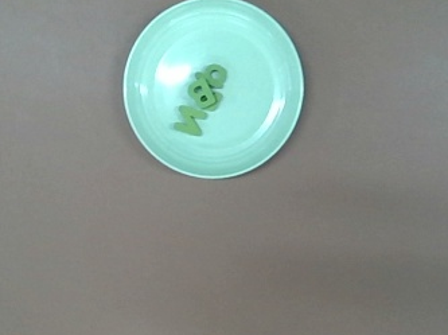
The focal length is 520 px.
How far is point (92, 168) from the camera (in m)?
0.62
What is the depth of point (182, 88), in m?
0.60
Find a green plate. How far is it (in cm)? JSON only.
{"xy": [268, 47], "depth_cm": 58.3}
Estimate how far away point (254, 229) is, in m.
0.62
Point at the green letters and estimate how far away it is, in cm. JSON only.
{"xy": [201, 101], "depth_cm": 59.1}
